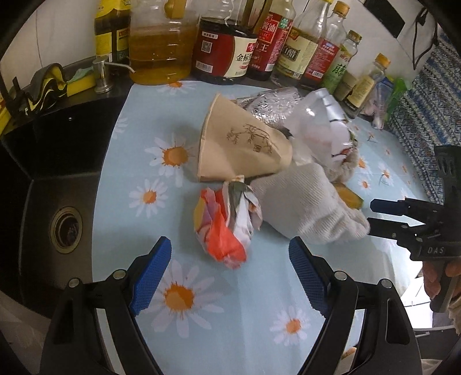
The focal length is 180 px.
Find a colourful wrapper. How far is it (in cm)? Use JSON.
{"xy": [228, 215], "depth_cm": 11.6}
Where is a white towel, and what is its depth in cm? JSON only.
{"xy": [298, 199], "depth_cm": 12.0}
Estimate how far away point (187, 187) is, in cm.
16.3
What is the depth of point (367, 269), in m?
0.163
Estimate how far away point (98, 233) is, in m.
0.120
